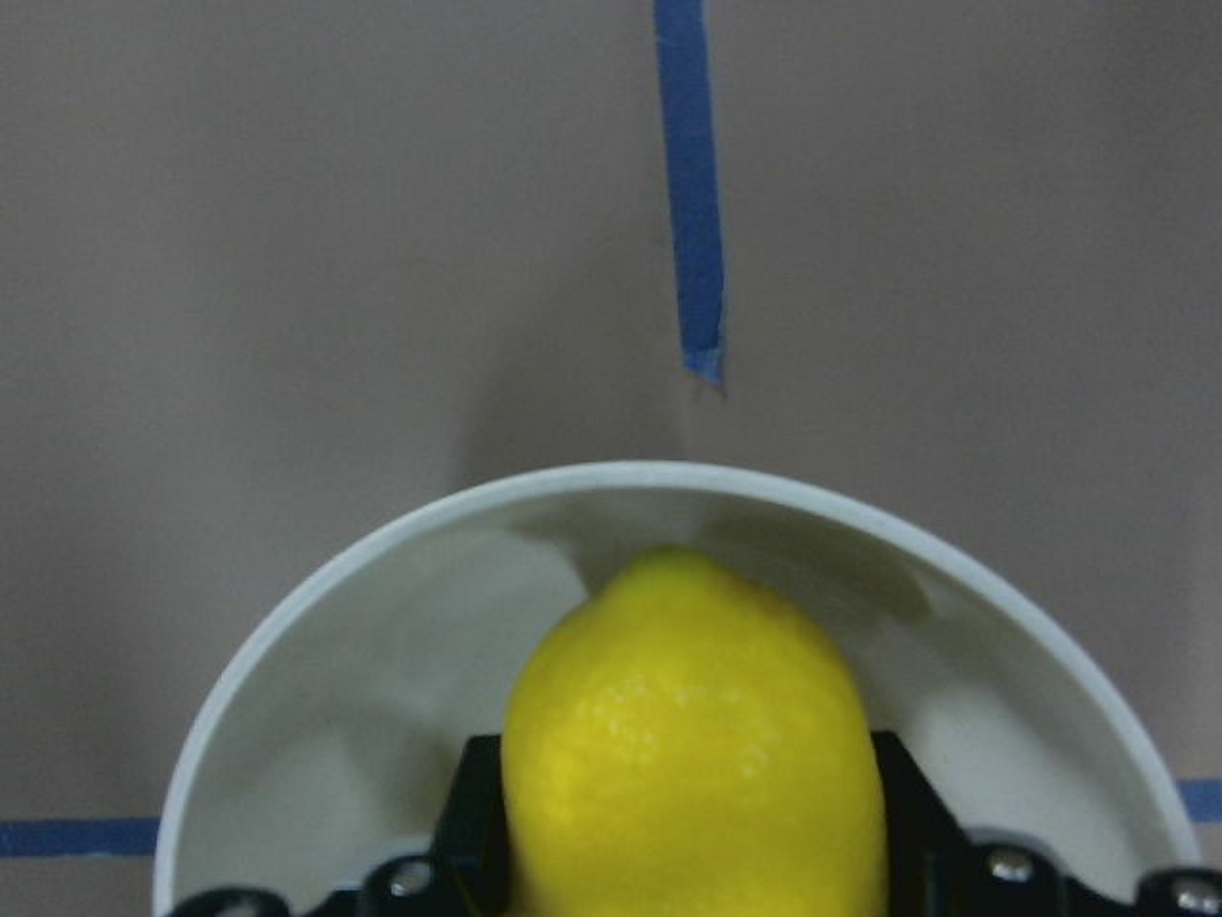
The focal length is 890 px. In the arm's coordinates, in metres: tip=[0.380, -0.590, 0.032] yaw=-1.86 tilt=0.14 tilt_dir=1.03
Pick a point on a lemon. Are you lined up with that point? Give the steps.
Lemon: at (690, 768)
Going straight down, the gripper lands at: (680, 778)
Gap right in the image: about 0.004 m
Gap up in the image: about 0.017 m
Image right, in the arm's axes = (cos(yaw), sin(yaw)) = (cos(-1.86), sin(-1.86)) = (-0.285, -0.958)
Image up, in the arm's axes = (-sin(yaw), cos(yaw)) = (0.958, -0.285)
Move = gap right * image right + gap up * image up = 0.004 * (-0.285, -0.958) + 0.017 * (0.958, -0.285) = (0.015, -0.009) m
Goal = tip + move = (0.380, -0.590) + (0.015, -0.009) = (0.395, -0.599) m
Distance to move = sqrt(0.015^2 + (-0.009)^2) = 0.017 m
Lined up (within 0.02 m)? 0.017 < 0.02, so yes
